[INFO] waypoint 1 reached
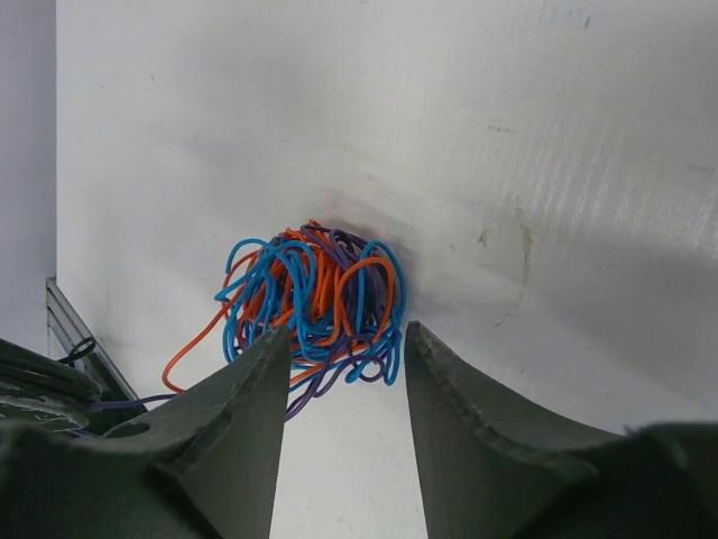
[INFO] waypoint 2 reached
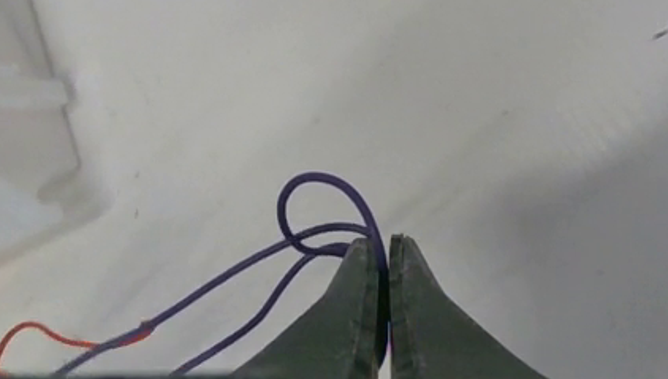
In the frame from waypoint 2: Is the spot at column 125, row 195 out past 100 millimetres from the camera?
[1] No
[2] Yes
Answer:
2
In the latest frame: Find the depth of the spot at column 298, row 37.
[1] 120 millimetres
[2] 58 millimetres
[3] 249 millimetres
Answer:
3
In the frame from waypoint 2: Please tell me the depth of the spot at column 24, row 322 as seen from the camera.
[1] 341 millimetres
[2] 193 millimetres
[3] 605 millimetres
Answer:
1
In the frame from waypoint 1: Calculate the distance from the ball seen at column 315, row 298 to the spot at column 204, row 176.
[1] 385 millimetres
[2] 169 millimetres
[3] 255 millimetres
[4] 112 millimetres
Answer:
2
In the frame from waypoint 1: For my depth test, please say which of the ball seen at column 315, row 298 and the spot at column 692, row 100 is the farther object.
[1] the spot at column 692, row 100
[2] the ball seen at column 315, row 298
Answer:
2
